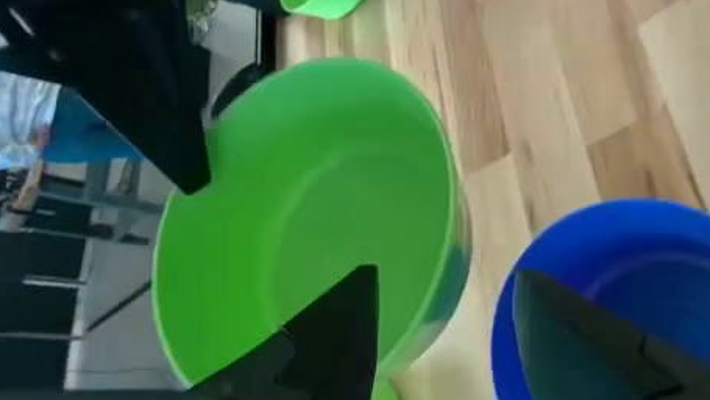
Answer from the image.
Approach-axis distance from fingertips to the lifted green bowl at (311, 217), please. [m] Format: JSON
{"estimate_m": 0.098}
Left or right: where is the lifted green bowl at (311, 217) relative to the jaws? Format: JSON
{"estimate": "left"}
